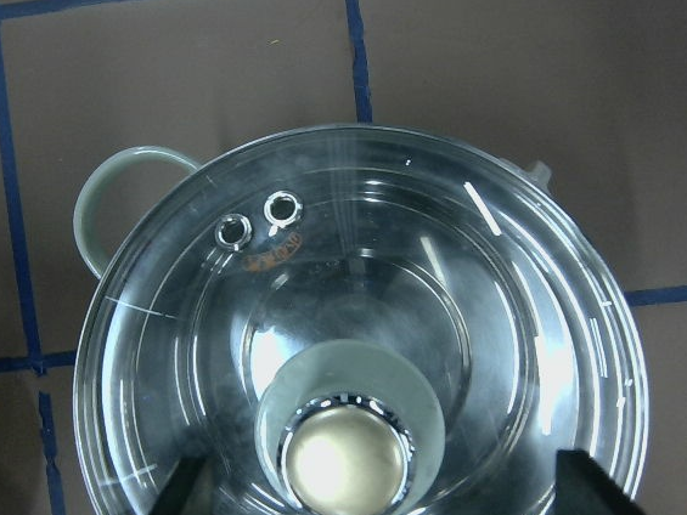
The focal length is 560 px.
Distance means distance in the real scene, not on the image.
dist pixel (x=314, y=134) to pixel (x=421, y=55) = 15.9cm
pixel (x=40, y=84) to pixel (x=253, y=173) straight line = 22.0cm
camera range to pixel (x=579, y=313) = 24.1cm
